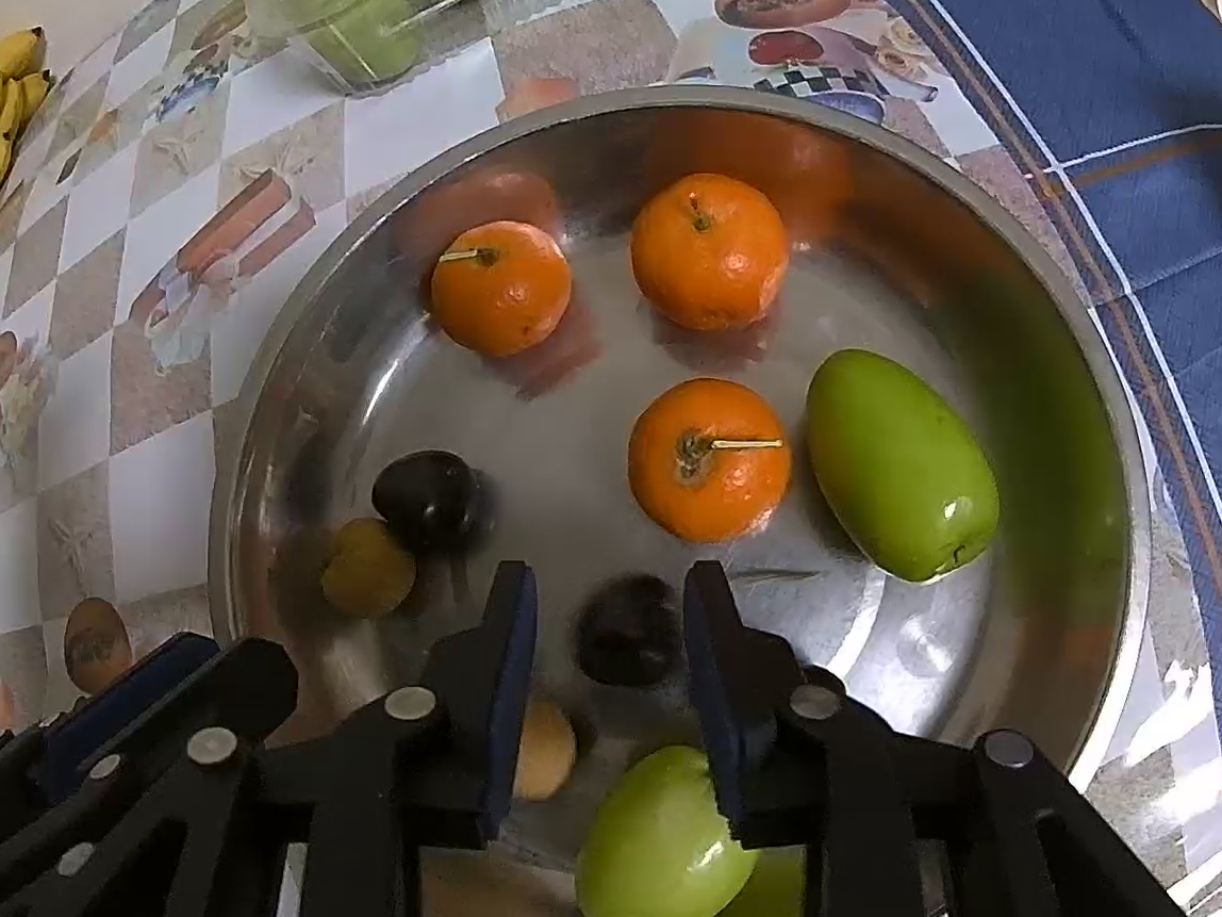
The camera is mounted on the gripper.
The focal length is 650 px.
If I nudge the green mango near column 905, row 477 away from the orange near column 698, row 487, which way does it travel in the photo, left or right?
Right

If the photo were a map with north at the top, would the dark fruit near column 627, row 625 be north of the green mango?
No

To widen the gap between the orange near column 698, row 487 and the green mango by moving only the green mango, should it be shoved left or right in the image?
Right

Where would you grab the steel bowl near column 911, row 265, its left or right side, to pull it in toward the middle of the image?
Left

